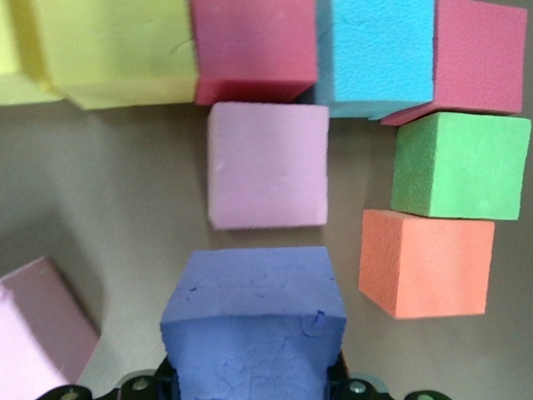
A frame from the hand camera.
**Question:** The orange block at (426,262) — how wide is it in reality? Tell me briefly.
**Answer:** Maybe 8.2 centimeters.

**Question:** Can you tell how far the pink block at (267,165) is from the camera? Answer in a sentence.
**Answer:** It's roughly 18.7 centimeters from the lens.

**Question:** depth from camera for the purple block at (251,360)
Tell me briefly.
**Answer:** Maybe 12.5 centimeters.

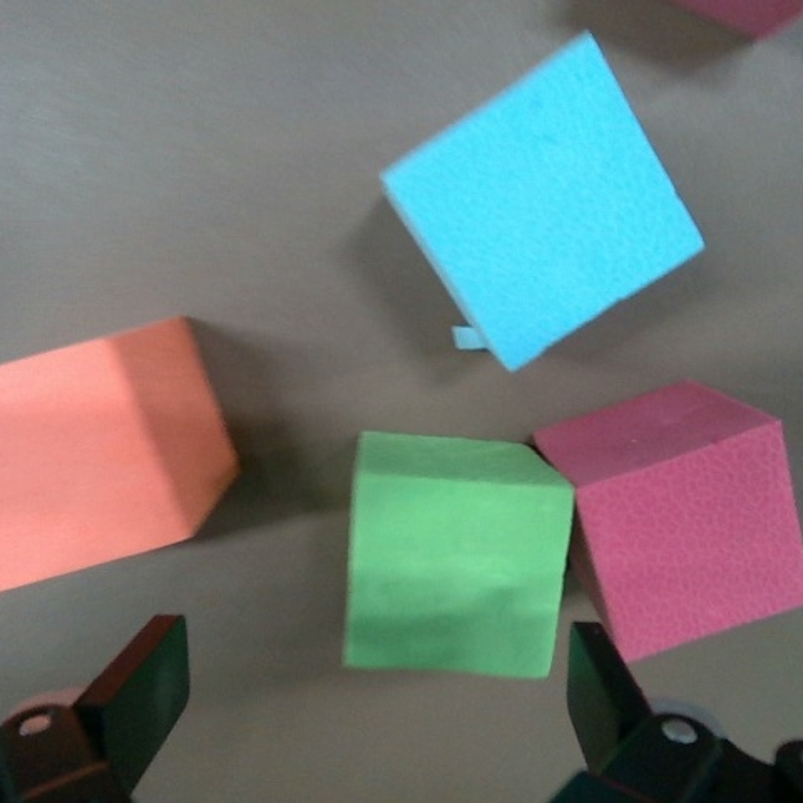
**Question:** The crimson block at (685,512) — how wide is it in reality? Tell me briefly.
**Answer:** Maybe 5.9 centimeters.

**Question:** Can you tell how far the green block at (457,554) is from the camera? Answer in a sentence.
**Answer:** It's roughly 17.7 centimeters from the lens.

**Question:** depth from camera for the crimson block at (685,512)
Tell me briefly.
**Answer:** Maybe 17.9 centimeters.

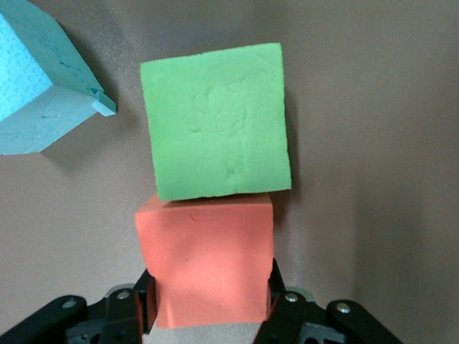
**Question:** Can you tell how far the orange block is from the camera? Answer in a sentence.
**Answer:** It's roughly 12.2 centimeters from the lens.

